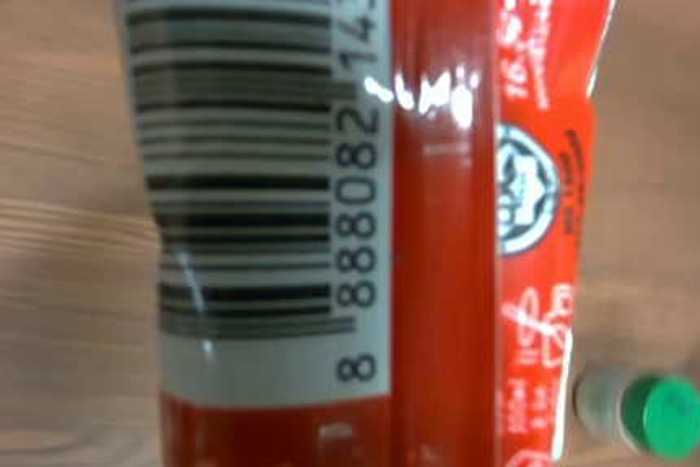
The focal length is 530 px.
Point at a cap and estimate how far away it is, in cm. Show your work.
Pixel: (665, 409)
Opposite edges: (662, 376), (662, 456)
Apparent span = 456 - 376 = 80 px
Physical span: about 6.4 cm
Distance from the camera = focal length * physical span / apparent span = 530 * 6.4 / 80 = 42.4 cm
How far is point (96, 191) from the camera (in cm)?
40.5
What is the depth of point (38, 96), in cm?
39.9
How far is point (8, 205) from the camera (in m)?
0.386
